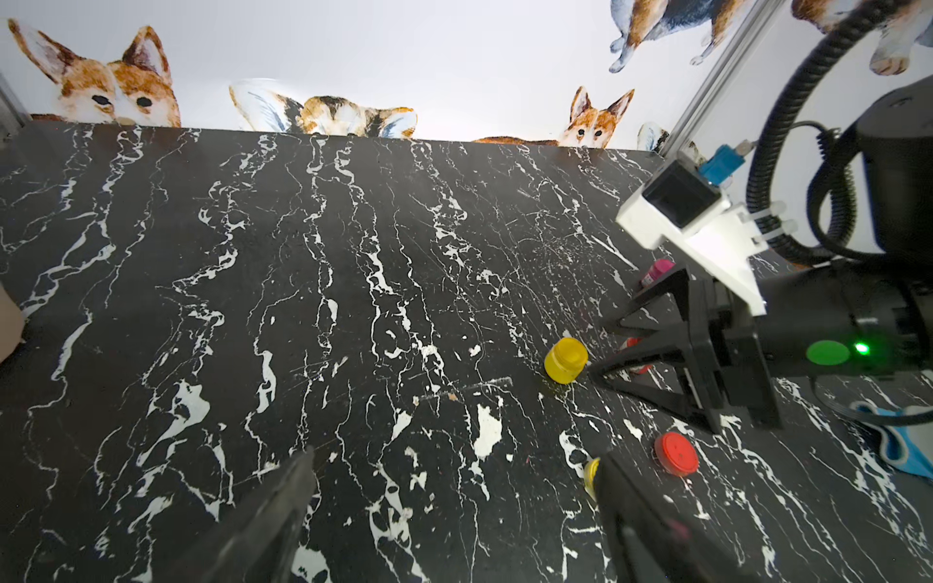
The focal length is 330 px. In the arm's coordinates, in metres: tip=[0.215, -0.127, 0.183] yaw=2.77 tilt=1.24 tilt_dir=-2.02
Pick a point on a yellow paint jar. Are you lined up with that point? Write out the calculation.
Yellow paint jar: at (567, 360)
Where the gripper would land if lowered straight down: (398, 553)
Gap right in the picture ≈ 0.135 m
Gap up in the picture ≈ 0.130 m
Picture right, in the arm's axes = (cos(yaw), sin(yaw)) = (cos(2.77), sin(2.77)) = (-0.932, 0.363)
Picture up, in the arm's axes = (-sin(yaw), cos(yaw)) = (-0.363, -0.932)
Move = gap right * picture right + gap up * picture up = 0.135 * (-0.932, 0.363) + 0.130 * (-0.363, -0.932) = (-0.173, -0.072) m
Goal = tip + move = (0.215, -0.127) + (-0.173, -0.072) = (0.042, -0.199) m
Distance to move = sqrt((-0.173)^2 + (-0.072)^2) = 0.187 m
Lined up (within 0.02 m)? 0.187 >= 0.02, so no
